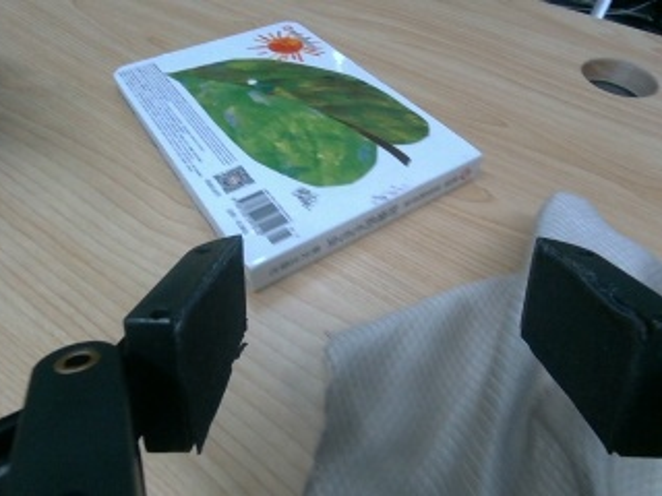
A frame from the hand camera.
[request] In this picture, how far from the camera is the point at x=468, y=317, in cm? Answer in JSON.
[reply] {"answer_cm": 16.6}
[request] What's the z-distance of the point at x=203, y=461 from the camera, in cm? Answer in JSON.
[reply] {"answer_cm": 14.4}
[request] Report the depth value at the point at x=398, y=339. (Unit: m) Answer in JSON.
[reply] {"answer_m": 0.156}
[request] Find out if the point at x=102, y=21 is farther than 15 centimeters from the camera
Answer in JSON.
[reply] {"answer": true}
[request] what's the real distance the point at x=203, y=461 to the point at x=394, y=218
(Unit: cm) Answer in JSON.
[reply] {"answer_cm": 12.6}
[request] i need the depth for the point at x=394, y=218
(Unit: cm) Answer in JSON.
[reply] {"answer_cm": 20.9}
